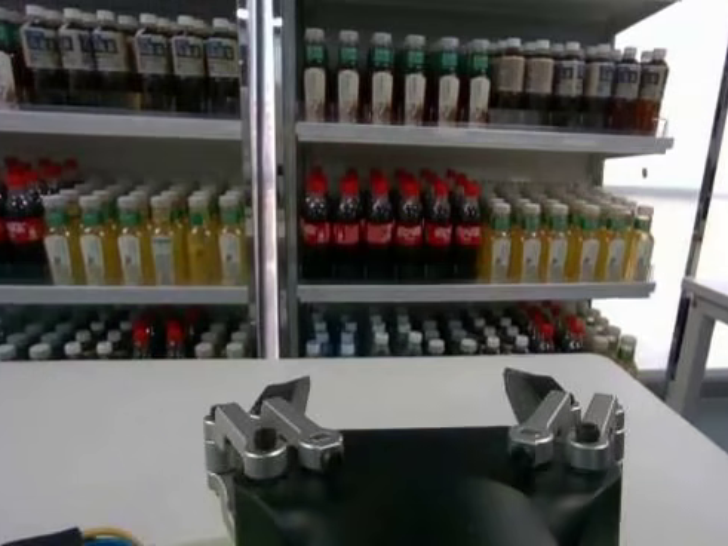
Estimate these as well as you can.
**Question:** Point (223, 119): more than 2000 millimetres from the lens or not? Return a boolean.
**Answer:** False

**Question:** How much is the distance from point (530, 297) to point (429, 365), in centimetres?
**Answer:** Approx. 65.7 centimetres

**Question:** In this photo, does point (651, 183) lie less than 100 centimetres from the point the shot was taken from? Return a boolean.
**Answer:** False

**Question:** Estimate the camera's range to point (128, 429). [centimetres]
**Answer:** Approx. 46.5 centimetres

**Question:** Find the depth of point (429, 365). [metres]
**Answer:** Approx. 0.596 metres

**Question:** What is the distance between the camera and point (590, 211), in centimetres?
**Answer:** Approx. 114.7 centimetres

